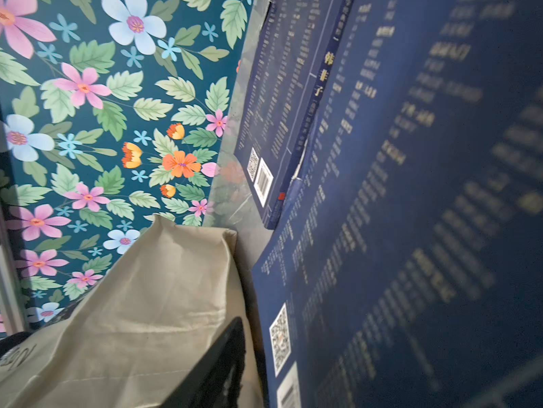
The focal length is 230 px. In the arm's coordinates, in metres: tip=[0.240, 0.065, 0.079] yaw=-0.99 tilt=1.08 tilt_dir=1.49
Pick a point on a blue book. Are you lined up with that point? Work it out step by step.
Blue book: at (304, 27)
Going straight down, the gripper lands at: (307, 329)
Gap right in the picture ≈ -0.032 m
Gap up in the picture ≈ 0.160 m
Picture right, in the arm's axes = (cos(yaw), sin(yaw)) = (cos(-0.99), sin(-0.99)) = (0.549, -0.836)
Picture up, in the arm's axes = (-sin(yaw), cos(yaw)) = (0.836, 0.549)
Move = gap right × picture right + gap up × picture up = -0.032 × (0.549, -0.836) + 0.160 × (0.836, 0.549) = (0.116, 0.115) m
Goal = tip + move = (0.240, 0.065) + (0.116, 0.115) = (0.356, 0.180) m
Distance to move = √(0.116² + 0.115²) = 0.163 m
Lined up (within 0.02 m)? 0.163 ≥ 0.02, so no
